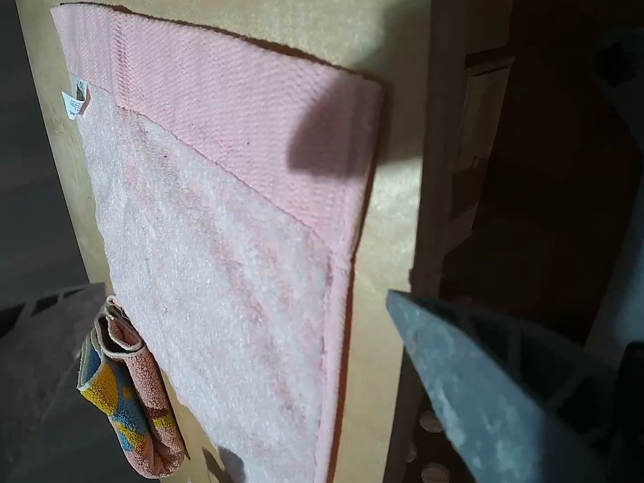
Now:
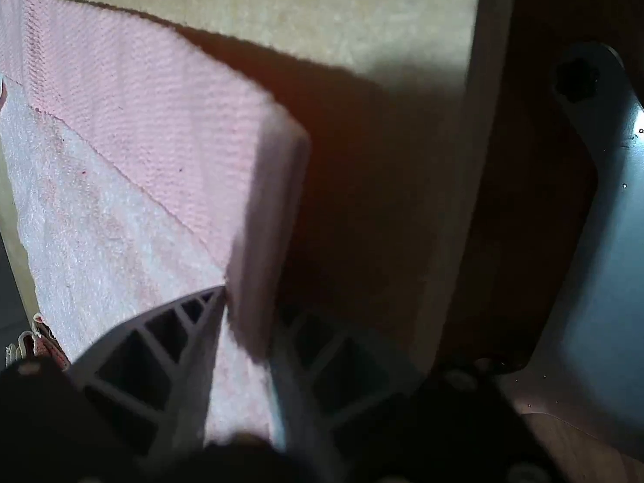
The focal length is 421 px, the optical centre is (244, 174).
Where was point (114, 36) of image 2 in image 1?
[193, 46]
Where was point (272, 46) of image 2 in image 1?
[310, 44]
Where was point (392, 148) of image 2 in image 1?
[390, 105]
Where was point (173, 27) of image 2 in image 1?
[241, 37]
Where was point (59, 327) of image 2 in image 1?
[132, 304]
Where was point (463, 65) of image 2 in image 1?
[427, 45]
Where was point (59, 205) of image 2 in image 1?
[139, 187]
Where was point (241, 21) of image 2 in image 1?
[287, 27]
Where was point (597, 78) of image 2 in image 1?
[636, 61]
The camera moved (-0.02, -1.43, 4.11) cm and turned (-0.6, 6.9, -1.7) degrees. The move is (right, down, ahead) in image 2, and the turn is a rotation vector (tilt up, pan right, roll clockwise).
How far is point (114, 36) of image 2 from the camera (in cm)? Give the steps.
Same point in image 1: (193, 46)
Lens distortion: small
With the camera's turn undone = (193, 46) rotated by (0.6, -6.9, 1.7) degrees = (144, 36)
Shift in x = 144 - 114 = 30 px
Pixels from centre = 144 - 244 = -100 px
Depth = (focal length * move right - pixels from centre * move ahead) / shift = (421 * (-0.02) - (-100) * 4.11) / 30 = (-8.42 - (-411)) / 30 = 402.58 / 30 = 13.4 cm
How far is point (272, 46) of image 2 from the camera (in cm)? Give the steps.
Same point in image 1: (310, 44)
Lens distortion: small
With the camera's turn undone = (310, 44) rotated by (0.6, -6.9, 1.7) degrees = (263, 42)
Shift in x = 263 - 272 = -9 px, too small to triangulate
Depth ~ 8.9 cm
